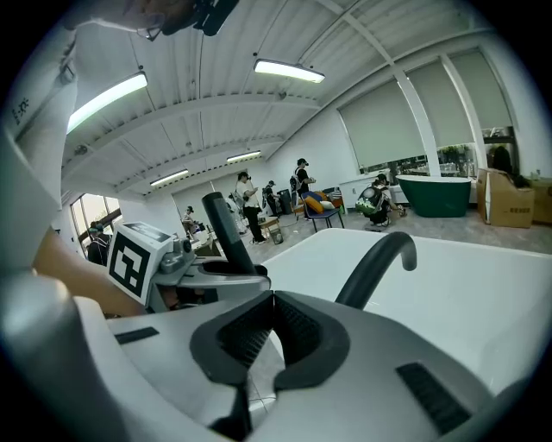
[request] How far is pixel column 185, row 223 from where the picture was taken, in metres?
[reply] Depth: 3.331 metres.
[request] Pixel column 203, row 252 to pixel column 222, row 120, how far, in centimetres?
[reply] Somewhere around 276.0 centimetres.
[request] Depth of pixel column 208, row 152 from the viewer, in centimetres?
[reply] Roughly 307.2 centimetres from the viewpoint.
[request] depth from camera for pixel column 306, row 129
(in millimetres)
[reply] Estimated at 3222 millimetres.
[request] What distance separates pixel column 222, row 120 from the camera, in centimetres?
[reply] Looks like 217.4 centimetres.
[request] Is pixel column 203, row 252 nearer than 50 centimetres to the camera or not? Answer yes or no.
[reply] no
